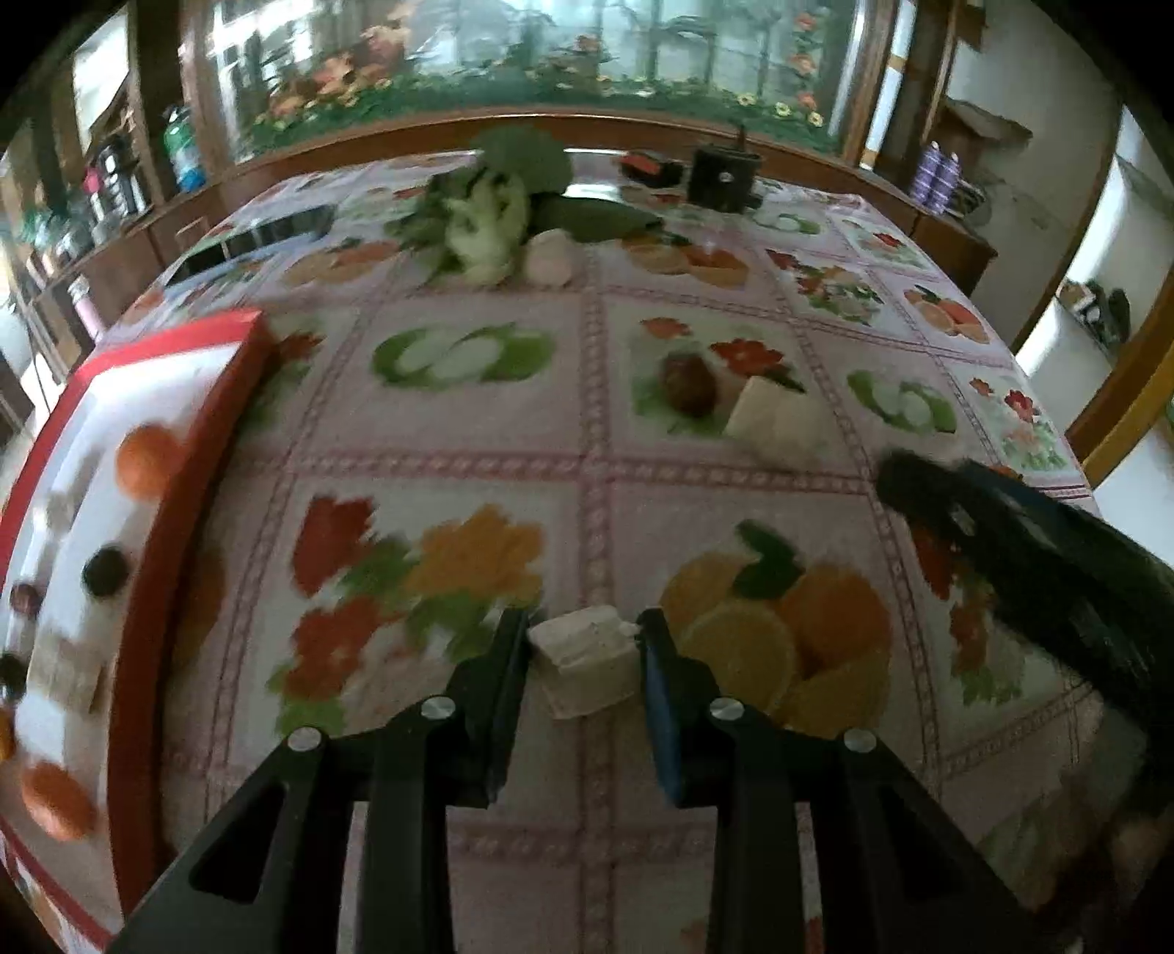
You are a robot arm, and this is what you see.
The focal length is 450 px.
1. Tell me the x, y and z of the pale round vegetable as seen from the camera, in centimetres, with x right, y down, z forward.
(-1.5, -13.0, 21.0)
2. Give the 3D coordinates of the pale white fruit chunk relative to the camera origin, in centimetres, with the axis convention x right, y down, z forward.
(0.2, 3.6, 10.1)
